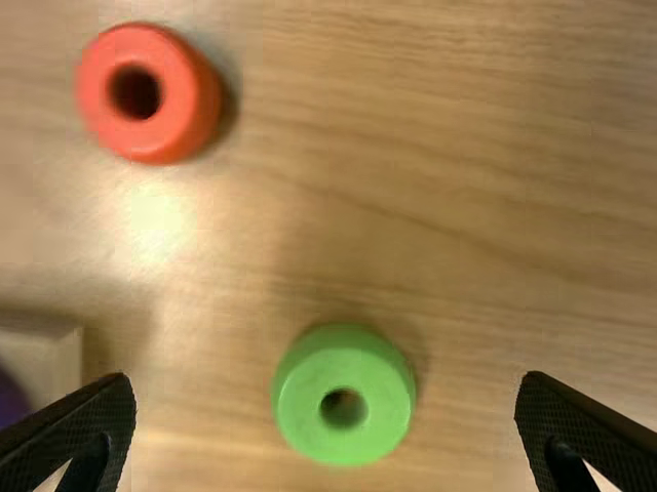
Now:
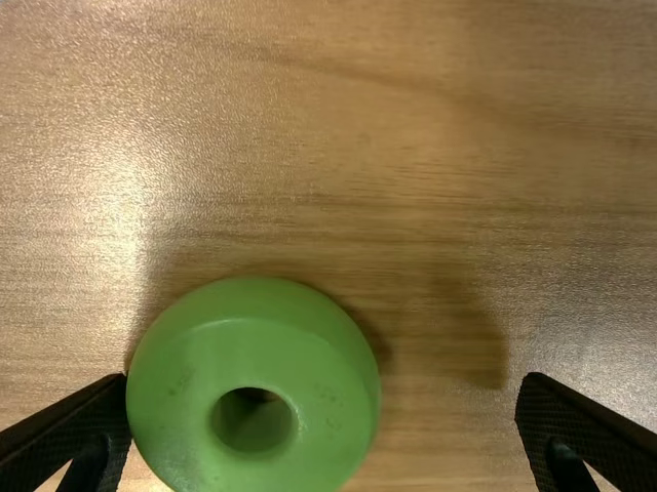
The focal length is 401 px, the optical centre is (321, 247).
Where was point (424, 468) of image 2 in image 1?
[435, 462]
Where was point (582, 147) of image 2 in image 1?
[542, 274]
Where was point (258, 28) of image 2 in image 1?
[370, 197]
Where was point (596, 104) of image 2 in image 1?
[551, 252]
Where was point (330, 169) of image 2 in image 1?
[398, 271]
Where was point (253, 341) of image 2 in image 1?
[352, 362]
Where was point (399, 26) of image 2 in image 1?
[444, 203]
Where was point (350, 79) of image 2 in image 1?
[415, 226]
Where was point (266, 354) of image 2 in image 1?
[358, 369]
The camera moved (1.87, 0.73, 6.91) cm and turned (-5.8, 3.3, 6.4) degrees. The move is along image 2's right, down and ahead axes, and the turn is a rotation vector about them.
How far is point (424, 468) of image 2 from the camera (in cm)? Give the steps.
In image 1: (435, 462)
Lens distortion: small
Corrected for the turn = (435, 462) rotated by (5.8, -3.3, -6.4) degrees = (425, 398)
Parallax in y = 398 - 468 = -70 px
Pixels from centre = 398 - 247 = 151 px
Depth = (focal length * move down - pixels from centre * move ahead) / parallax = (401 * 0.73 - 151 * 6.91) / (-70) = (292.73 - 1043.41) / (-70) = -750.68 / (-70) = 10.7 cm
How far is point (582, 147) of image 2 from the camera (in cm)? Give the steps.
In image 1: (542, 274)
Lens distortion: small
Corrected for the turn = (542, 274) rotated by (5.8, -3.3, -6.4) degrees = (512, 210)
Parallax in x = 512 - 582 = -70 px
Pixels from centre = 512 - 321 = 191 px
Depth = (focal length * move right - pixels from centre * move ahead) / parallax = (401 * 1.87 - 191 * 6.91) / (-70) = (749.87 - 1319.81) / (-70) = -569.94 / (-70) = 8.1 cm
